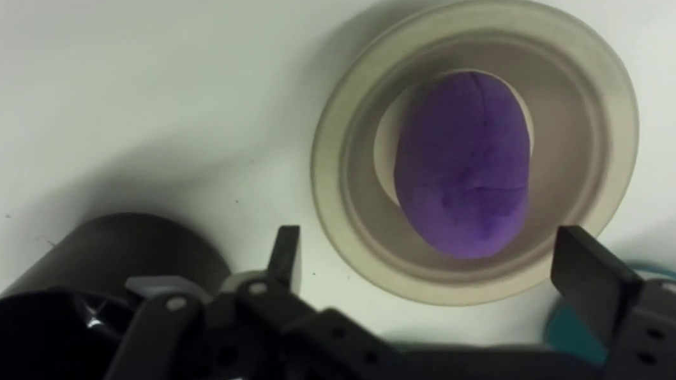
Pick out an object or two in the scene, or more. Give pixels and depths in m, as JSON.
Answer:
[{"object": "white bowl", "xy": [563, 125], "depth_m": 0.239}]

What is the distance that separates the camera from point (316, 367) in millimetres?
88

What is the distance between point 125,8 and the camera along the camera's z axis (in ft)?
0.733

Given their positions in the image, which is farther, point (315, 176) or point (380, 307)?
point (380, 307)

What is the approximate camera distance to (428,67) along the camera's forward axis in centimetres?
22.5

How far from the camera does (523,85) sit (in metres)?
0.237

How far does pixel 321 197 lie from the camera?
0.236 m

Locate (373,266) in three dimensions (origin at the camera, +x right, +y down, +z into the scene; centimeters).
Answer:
(1.9, 4.2, 25.7)

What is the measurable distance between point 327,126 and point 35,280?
0.478 ft

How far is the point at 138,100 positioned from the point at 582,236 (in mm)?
212

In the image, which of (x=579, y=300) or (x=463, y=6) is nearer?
(x=579, y=300)

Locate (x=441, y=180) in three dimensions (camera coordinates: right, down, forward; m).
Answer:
(0.045, -0.004, 0.203)

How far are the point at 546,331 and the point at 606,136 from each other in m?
0.151

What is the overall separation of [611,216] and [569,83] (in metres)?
0.074

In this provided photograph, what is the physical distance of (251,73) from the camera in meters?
0.239

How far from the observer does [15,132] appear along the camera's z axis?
247 mm

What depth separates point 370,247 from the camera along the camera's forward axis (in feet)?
0.837

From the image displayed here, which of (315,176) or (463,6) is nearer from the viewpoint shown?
(463,6)
